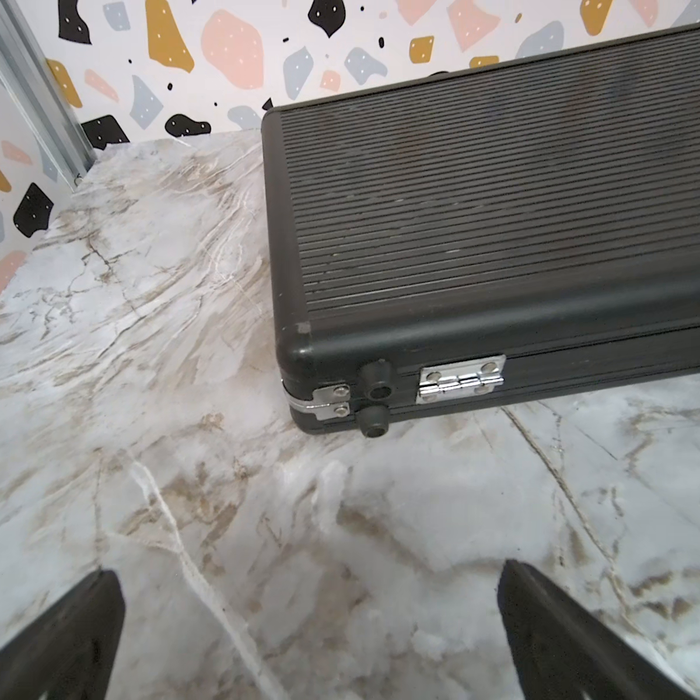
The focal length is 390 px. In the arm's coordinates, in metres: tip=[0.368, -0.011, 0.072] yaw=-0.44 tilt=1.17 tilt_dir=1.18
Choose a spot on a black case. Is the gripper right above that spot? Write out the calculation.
Black case: pixel (546, 212)
Where the gripper would land: (334, 630)
Offset right in the picture ≈ 0.101 m
Offset up in the picture ≈ 0.129 m
Picture right, in the arm's axes = (cos(yaw), sin(yaw)) = (cos(-0.44), sin(-0.44)) = (0.905, -0.426)
Picture up, in the arm's axes = (-sin(yaw), cos(yaw)) = (0.426, 0.905)
Move = offset right × picture right + offset up × picture up = 0.101 × (0.905, -0.426) + 0.129 × (0.426, 0.905) = (0.146, 0.074) m
Goal = tip + move = (0.368, -0.011) + (0.146, 0.074) = (0.514, 0.063) m
Distance to move = √(0.146² + 0.074²) = 0.164 m
Lined up (within 0.02 m)? 0.164 ≥ 0.02, so no
